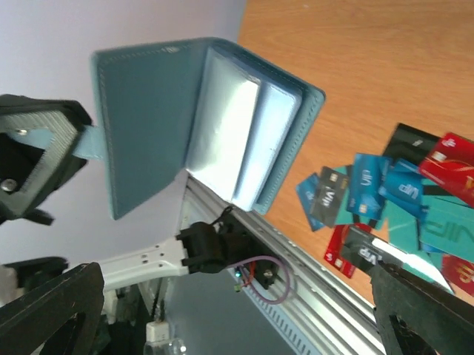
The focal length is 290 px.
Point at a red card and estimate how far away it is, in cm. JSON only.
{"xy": [448, 166], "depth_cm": 32.1}
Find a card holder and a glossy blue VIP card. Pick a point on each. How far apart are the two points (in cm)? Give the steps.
Card holder: at (188, 103), depth ≈ 18.1 cm
Glossy blue VIP card: at (366, 203), depth ≈ 40.2 cm
Gap across the image ≈ 22.7 cm
Depth gap = 40.2 - 18.1 = 22.1 cm
Total distance = √(gap across the image² + depth gap²) = √(22.7² + 22.1²) = 31.7 cm
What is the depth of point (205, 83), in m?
0.178
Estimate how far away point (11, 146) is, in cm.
17.0
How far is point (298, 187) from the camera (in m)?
0.505
